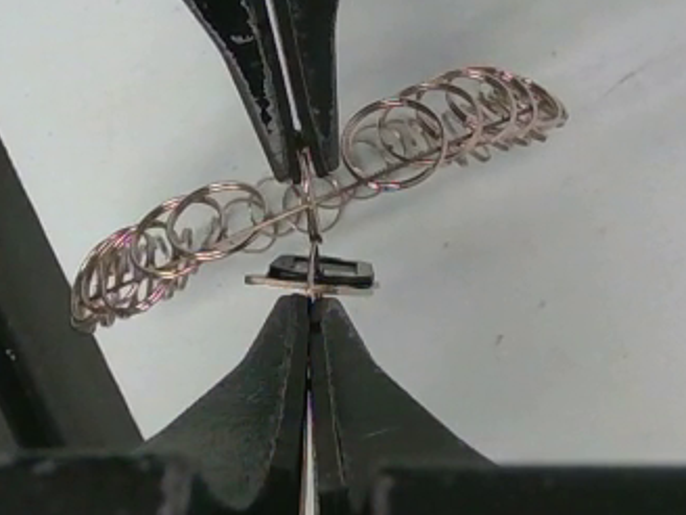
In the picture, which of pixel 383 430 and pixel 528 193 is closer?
pixel 383 430

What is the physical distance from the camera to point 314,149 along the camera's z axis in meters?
0.156

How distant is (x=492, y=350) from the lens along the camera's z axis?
305mm

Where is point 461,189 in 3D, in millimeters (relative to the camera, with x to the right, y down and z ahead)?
(43, -25, 304)

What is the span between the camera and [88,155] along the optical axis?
0.303m

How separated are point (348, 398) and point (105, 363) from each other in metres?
0.234

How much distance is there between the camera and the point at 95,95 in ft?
0.994

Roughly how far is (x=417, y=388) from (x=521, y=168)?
0.090 metres

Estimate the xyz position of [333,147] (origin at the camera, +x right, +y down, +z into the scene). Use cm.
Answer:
(-0.2, -2.1, 15.9)

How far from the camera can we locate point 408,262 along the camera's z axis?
0.304 metres

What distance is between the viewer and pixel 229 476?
7.3 cm

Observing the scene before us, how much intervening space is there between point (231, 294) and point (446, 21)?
0.129 meters

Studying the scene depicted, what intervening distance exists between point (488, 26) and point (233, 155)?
0.107 meters

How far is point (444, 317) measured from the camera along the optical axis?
305mm

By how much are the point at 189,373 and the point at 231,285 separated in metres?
0.036

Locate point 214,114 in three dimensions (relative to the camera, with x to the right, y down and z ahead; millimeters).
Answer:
(-48, -54, 303)

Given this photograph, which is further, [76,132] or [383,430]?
[76,132]

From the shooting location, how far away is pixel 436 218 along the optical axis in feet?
0.998

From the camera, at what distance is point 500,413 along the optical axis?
0.306m

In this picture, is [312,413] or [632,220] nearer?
[312,413]

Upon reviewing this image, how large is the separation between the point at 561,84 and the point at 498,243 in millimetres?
64
